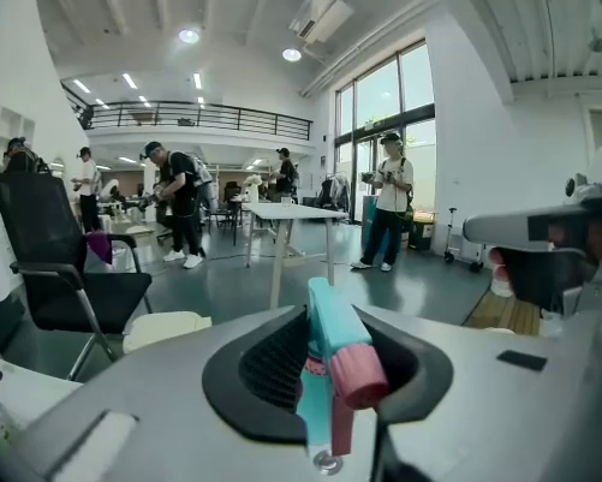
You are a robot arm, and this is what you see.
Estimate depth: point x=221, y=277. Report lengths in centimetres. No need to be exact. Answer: around 180 centimetres
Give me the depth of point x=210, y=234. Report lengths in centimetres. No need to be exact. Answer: around 329 centimetres
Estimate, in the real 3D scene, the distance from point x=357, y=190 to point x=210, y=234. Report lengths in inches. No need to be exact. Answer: around 144 inches
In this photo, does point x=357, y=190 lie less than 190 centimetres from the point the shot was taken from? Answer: nope
